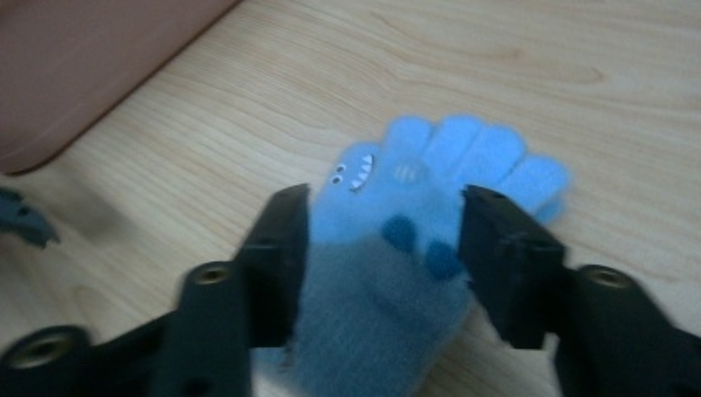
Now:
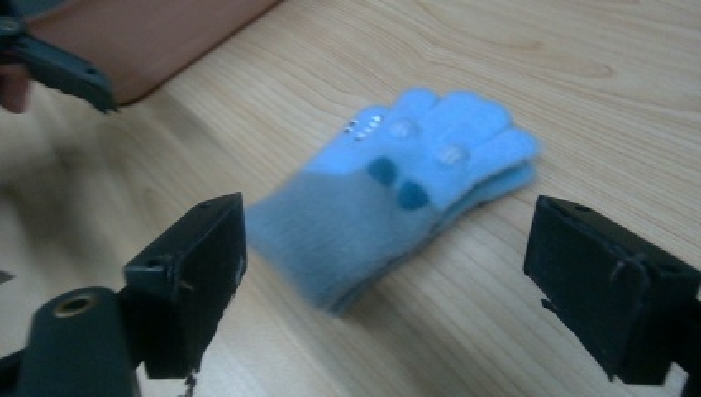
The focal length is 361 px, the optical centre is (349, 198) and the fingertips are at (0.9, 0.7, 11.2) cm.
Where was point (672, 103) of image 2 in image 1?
[672, 104]
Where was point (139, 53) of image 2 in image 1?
[37, 107]
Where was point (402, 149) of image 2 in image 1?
[415, 198]
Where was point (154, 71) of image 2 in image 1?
[61, 128]
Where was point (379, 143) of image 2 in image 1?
[383, 193]
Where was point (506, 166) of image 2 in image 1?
[543, 202]
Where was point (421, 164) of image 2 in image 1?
[442, 214]
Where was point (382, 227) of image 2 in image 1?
[422, 310]
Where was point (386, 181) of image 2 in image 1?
[407, 246]
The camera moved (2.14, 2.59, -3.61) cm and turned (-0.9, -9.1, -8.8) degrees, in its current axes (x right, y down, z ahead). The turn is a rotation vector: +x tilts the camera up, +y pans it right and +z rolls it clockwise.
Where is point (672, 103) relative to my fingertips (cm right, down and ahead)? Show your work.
Same point in image 1: (672, 104)
Lens distortion: small
With the camera's turn undone = (672, 104) rotated by (0.9, 9.1, 8.8) degrees = (809, 145)
Disparity in x = 809 - 672 = 137 px
Pixels from centre = 809 - 349 = 460 px
Depth = (focal length * move right - pixels from centre * move ahead) / disparity = (361 * 2.14 - 460 * (-3.61)) / 137 = (772.54 - (-1660.6)) / 137 = 2433.14 / 137 = 17.8 cm
Right of the camera ~ 16.1 cm
Down from the camera ~ -4.7 cm
Offset = (right, down, depth) - fingertips = (16.1, -4.7, 17.8) - (0.9, 0.7, 11.2) = (15.2, -5.4, 6.6) cm
Between the fingers? no
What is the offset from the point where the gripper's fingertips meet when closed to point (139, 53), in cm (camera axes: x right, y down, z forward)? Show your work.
Same point in image 1: (37, 107)
Lens distortion: small
With the camera's turn undone = (37, 107) rotated by (0.9, 9.1, 8.8) degrees = (140, 73)
Disparity in y = 73 - 53 = 20 px
Pixels from centre = 73 - 198 = -125 px
Depth = (focal length * move down - pixels from centre * move ahead) / disparity = (361 * 2.59 - (-125) * (-3.61)) / 20 = (934.99 - 451.25) / 20 = 483.74 / 20 = 24.2 cm
Right of the camera ~ -14.3 cm
Down from the camera ~ -9.8 cm
Offset = (right, down, depth) - fingertips = (-14.3, -9.8, 24.2) - (0.9, 0.7, 11.2) = (-15.2, -10.5, 13.0) cm
Between the fingers? no
